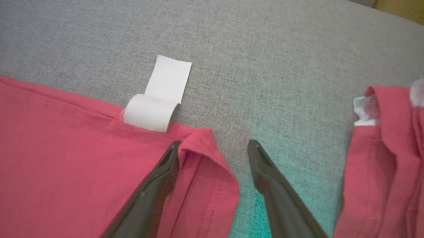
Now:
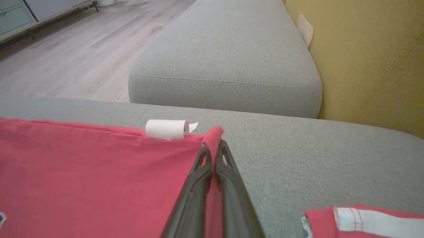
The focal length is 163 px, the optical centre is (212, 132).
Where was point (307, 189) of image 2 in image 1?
[363, 72]
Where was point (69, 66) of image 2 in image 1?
out of view
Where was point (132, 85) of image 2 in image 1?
out of view
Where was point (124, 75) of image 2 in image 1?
out of view
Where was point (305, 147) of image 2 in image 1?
[364, 28]
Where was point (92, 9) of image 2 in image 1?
out of view
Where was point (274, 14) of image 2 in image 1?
out of view
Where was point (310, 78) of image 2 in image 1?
out of view
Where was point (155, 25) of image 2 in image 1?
out of view
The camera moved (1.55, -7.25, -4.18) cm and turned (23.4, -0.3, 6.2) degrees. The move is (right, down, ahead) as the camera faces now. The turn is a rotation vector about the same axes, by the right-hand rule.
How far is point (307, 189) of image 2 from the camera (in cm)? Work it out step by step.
In image 1: (363, 72)
Lens distortion: too large to triangulate
Estimated depth ≈ 18.4 cm
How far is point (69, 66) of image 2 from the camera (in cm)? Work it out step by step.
In image 1: out of view, so can't triangulate
Estimated depth ≈ 120.4 cm
